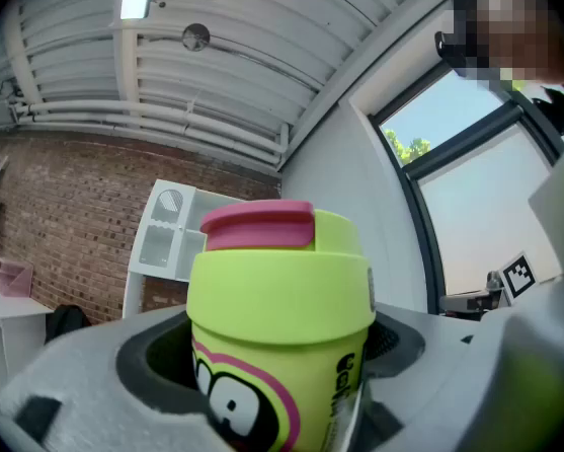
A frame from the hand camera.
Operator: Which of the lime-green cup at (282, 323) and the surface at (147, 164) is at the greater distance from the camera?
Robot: That would be the surface at (147, 164).
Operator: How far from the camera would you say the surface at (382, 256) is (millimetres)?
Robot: Somewhere near 653 millimetres.
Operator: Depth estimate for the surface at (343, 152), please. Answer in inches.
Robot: Roughly 40.5 inches.
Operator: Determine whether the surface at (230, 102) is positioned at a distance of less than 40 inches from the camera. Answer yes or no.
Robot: No.
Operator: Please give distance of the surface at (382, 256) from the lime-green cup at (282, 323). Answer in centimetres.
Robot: About 78.0 centimetres, straight-line.
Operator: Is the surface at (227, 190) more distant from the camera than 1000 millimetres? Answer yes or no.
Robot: Yes.
